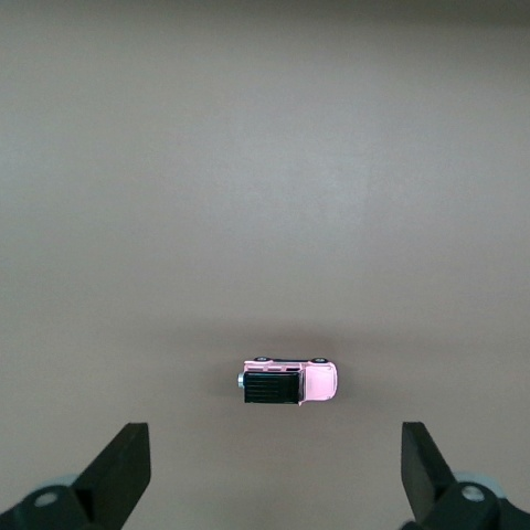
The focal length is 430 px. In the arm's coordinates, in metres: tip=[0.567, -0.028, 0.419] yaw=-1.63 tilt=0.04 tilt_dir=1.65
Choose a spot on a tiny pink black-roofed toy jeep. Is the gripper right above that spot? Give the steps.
Tiny pink black-roofed toy jeep: at (290, 382)
Where the gripper would land: (308, 285)
Error right in the picture ≈ -0.024 m
Error up in the picture ≈ -0.117 m
Picture right, in the arm's axes = (cos(yaw), sin(yaw)) = (cos(-1.63), sin(-1.63)) = (-0.059, -0.998)
Picture up, in the arm's axes = (-sin(yaw), cos(yaw)) = (0.998, -0.059)
Move = error right × picture right + error up × picture up = -0.024 × (-0.059, -0.998) + (-0.117) × (0.998, -0.059) = (-0.115, 0.031) m
Goal = tip + move = (0.567, -0.028) + (-0.115, 0.031) = (0.452, 0.003) m
Distance to move = √((-0.115)² + 0.031²) = 0.119 m
Lined up (within 0.02 m)? 0.119 ≥ 0.02, so no
